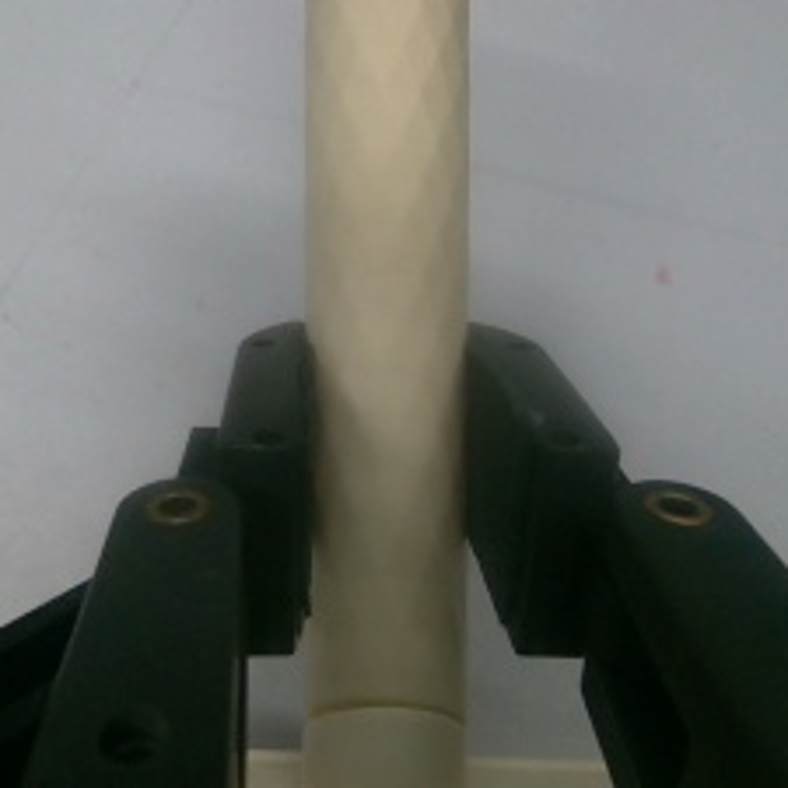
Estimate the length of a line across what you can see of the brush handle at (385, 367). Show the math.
Physical size ≈ 1.8 cm
Edges: (318, 367), (462, 368)
Apparent size = √((462 - 318)² + (368 - 367)²) = 144 px
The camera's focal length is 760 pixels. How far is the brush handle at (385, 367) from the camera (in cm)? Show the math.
Distance from the camera = focal length × physical size / apparent size = 760 × 1.8 / 144 = 9.5 cm
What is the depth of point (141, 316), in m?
0.16
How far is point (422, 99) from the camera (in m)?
0.09
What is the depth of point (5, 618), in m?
0.14
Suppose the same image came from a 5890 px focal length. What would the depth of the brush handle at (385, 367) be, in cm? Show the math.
Distance from the camera = focal length × physical size / apparent size = 5890 × 1.8 / 144 = 73.6 cm
